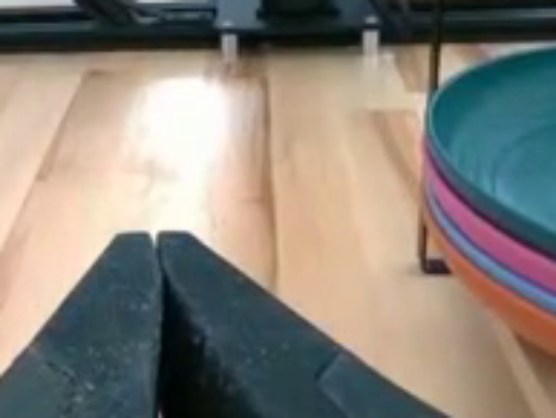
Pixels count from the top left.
Checking: how far is pixel (485,243) from pixel (266,263)? (Unit: millimeters) 146 millimetres
Let me know whether pixel (416,332) is farther from the camera than 570 millimetres. No
Camera-to-pixel (485,243) range? (Unit: millimeters) 334 millimetres
Pixel (266,263) closer than 1000 millimetres to the lens? Yes
